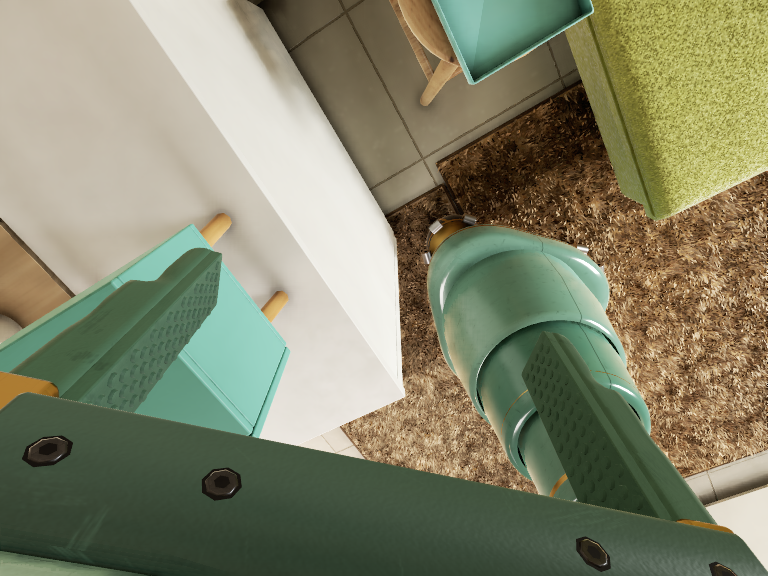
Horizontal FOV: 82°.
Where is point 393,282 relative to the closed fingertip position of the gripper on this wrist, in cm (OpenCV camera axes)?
(2.2, -2.2, 80.8)

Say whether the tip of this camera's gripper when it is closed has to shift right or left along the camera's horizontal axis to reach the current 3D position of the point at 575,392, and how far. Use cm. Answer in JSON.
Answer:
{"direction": "right", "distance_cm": 5.6}

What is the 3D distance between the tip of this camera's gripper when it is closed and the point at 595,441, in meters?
0.07

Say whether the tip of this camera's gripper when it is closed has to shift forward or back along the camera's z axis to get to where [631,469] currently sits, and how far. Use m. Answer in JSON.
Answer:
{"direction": "back", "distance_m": 0.054}

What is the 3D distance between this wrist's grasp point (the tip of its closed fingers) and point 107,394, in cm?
8.6

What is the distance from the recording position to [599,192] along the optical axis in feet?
4.09

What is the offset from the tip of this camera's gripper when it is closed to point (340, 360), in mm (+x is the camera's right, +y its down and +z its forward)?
(-61, 92, 468)

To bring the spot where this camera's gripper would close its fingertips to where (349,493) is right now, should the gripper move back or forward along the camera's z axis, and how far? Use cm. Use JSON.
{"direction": "back", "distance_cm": 9.4}

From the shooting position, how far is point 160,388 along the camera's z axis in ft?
1.11

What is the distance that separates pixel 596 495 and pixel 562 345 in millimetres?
50

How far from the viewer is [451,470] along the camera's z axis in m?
1.72

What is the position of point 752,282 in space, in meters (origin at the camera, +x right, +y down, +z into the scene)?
(1.141, -0.017, 1.359)

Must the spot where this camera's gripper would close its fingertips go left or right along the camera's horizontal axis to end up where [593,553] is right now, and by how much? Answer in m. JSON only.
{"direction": "right", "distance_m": 0.029}

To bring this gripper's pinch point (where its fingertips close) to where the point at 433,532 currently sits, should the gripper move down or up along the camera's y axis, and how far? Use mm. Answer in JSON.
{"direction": "down", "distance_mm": 21}

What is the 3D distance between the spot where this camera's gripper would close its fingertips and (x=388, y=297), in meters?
0.70

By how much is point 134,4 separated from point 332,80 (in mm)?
755

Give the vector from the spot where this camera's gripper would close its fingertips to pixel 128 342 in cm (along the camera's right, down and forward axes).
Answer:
(-5.3, 0.1, -6.0)

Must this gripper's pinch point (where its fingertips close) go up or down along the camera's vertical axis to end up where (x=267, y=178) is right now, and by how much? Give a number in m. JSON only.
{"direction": "up", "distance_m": 0.150}

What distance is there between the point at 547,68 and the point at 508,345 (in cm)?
76.0

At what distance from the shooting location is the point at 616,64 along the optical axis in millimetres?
804
